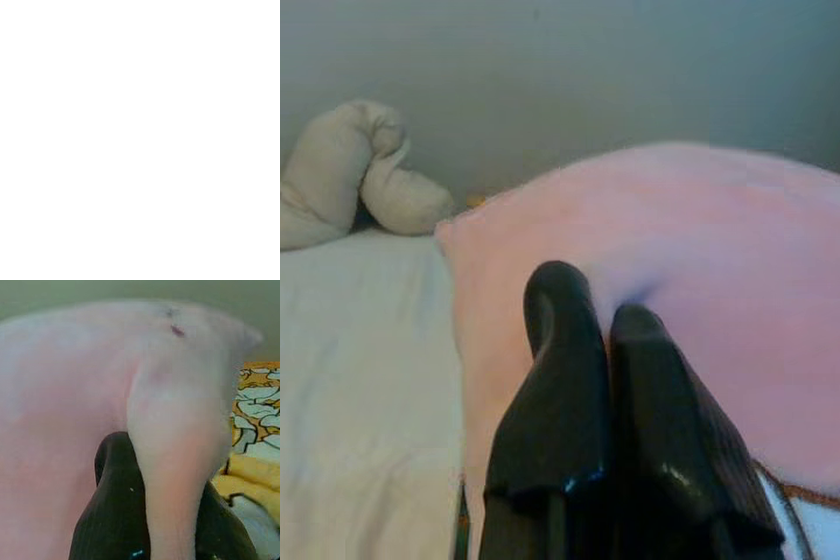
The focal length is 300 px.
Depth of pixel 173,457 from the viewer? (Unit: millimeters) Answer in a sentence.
It's 66 mm away.
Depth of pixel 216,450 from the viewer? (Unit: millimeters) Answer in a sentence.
It's 71 mm away.
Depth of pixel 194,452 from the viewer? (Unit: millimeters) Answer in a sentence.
It's 67 mm away.
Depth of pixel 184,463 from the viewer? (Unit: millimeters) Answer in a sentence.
It's 65 mm away.
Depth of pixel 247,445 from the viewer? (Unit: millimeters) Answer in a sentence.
It's 612 mm away.
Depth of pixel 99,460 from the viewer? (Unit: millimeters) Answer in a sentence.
It's 82 mm away.
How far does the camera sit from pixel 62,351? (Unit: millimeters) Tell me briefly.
Somewhere near 128 mm.
